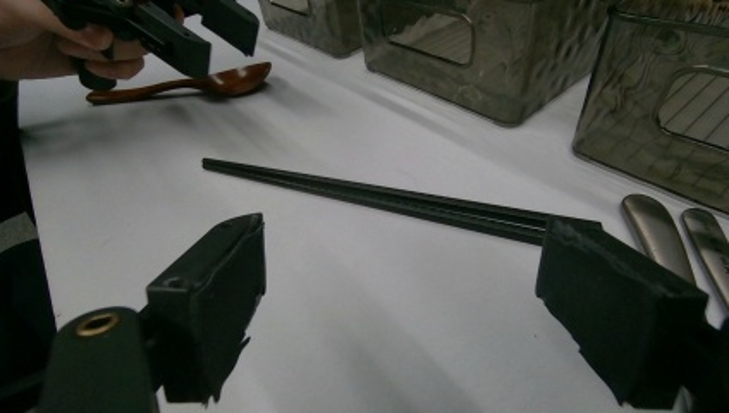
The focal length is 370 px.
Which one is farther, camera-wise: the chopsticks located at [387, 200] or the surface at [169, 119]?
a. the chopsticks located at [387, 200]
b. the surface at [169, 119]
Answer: b. the surface at [169, 119]
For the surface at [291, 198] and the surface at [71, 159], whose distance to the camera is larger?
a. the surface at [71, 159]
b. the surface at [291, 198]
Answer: a. the surface at [71, 159]
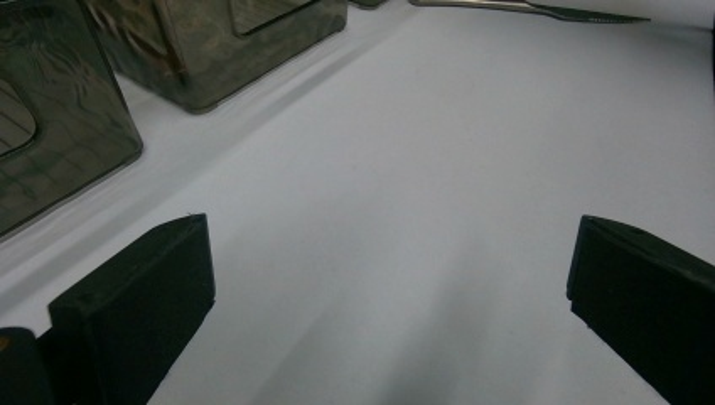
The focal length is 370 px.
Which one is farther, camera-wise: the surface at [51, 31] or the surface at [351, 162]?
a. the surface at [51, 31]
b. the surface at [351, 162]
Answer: b. the surface at [351, 162]
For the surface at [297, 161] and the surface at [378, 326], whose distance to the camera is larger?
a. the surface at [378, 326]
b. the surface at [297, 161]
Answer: b. the surface at [297, 161]
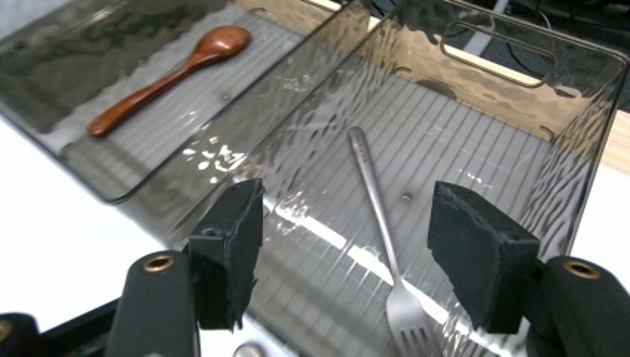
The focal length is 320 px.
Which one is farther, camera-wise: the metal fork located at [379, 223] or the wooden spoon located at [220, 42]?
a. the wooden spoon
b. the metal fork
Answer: a. the wooden spoon
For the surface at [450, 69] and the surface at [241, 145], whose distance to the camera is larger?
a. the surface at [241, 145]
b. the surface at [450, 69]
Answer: b. the surface at [450, 69]
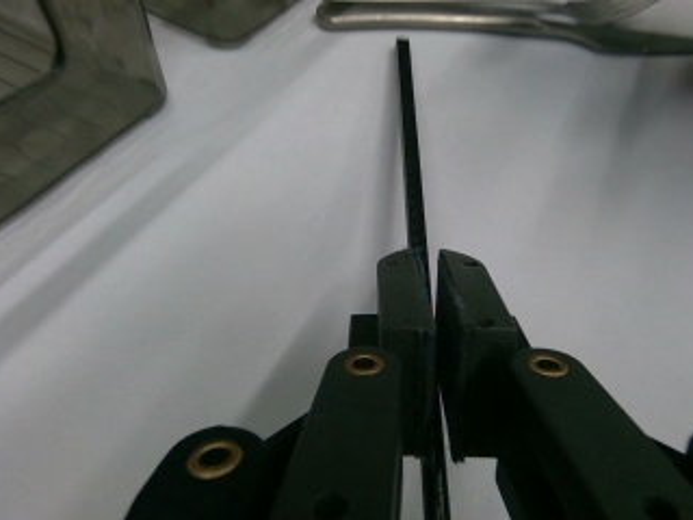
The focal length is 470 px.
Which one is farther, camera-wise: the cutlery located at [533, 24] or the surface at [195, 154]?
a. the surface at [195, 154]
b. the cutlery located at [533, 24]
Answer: b. the cutlery located at [533, 24]
